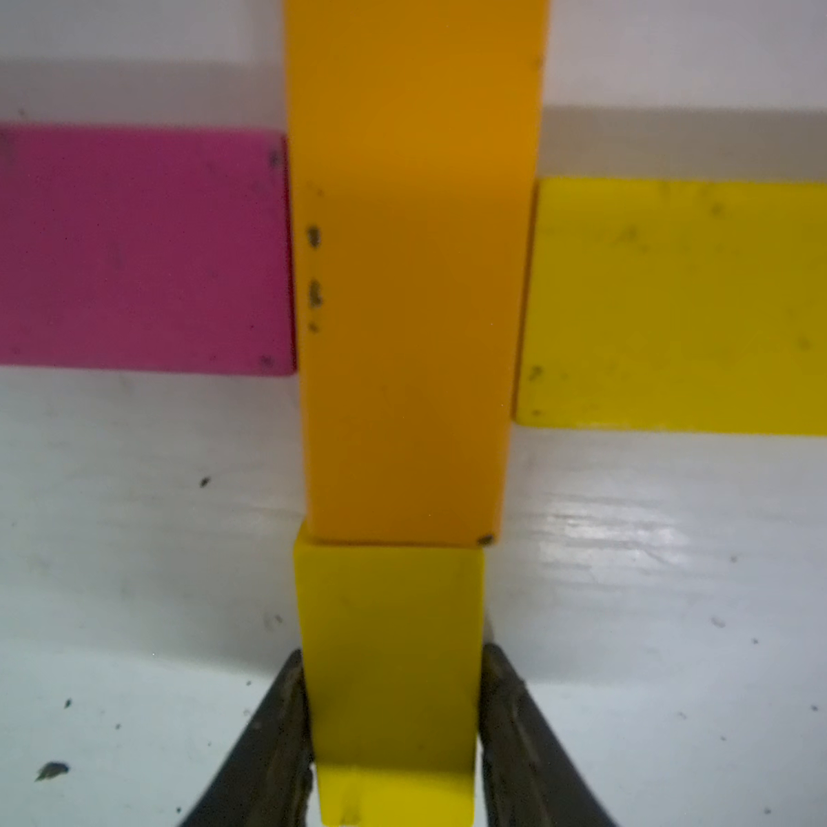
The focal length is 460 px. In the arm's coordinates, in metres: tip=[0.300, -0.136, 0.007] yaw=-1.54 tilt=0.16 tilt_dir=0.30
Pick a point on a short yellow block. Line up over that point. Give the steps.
Short yellow block: at (393, 646)
Spot straight below the gripper: (398, 670)
Gap right in the image ~ 0.000 m
Gap up in the image ~ 0.018 m
Image right, in the arm's axes = (cos(yaw), sin(yaw)) = (cos(-1.54), sin(-1.54)) = (0.031, -1.000)
Image up, in the arm's axes = (-sin(yaw), cos(yaw)) = (1.000, 0.031)
Move = gap right * image right + gap up * image up = 0.000 * (0.031, -1.000) + 0.018 * (1.000, 0.031) = (0.018, 0.001) m
Goal = tip + move = (0.300, -0.136) + (0.018, 0.001) = (0.318, -0.135) m
Length of the move = sqrt(0.018**2 + 0.001**2) = 0.018 m
Lined up before the move (within 0.02 m)? 0.018 < 0.02, so yes
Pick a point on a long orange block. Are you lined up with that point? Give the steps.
Long orange block: at (411, 287)
Spot straight below the gripper: (398, 670)
Gap right in the image ~ 0.002 m
Gap up in the image ~ 0.072 m
Image right, in the arm's axes = (cos(yaw), sin(yaw)) = (cos(-1.54), sin(-1.54)) = (0.031, -1.000)
Image up, in the arm's axes = (-sin(yaw), cos(yaw)) = (1.000, 0.031)
Move = gap right * image right + gap up * image up = 0.002 * (0.031, -1.000) + 0.072 * (1.000, 0.031) = (0.072, 0.000) m
Goal = tip + move = (0.300, -0.136) + (0.072, 0.000) = (0.372, -0.136) m
Length of the move = sqrt(0.072**2 + 0.000**2) = 0.072 m
Lined up (within 0.02 m)? 0.072 >= 0.02, so no
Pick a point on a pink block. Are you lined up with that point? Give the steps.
Pink block: at (58, 247)
Spot straight below the gripper: (398, 670)
Gap right in the image ~ -0.043 m
Gap up in the image ~ 0.077 m
Image right, in the arm's axes = (cos(yaw), sin(yaw)) = (cos(-1.54), sin(-1.54)) = (0.031, -1.000)
Image up, in the arm's axes = (-sin(yaw), cos(yaw)) = (1.000, 0.031)
Move = gap right * image right + gap up * image up = -0.043 * (0.031, -1.000) + 0.077 * (1.000, 0.031) = (0.076, 0.045) m
Goal = tip + move = (0.300, -0.136) + (0.076, 0.045) = (0.376, -0.091) m
Length of the move = sqrt(0.076**2 + 0.045**2) = 0.088 m
Lined up (within 0.02 m)? 0.088 >= 0.02, so no
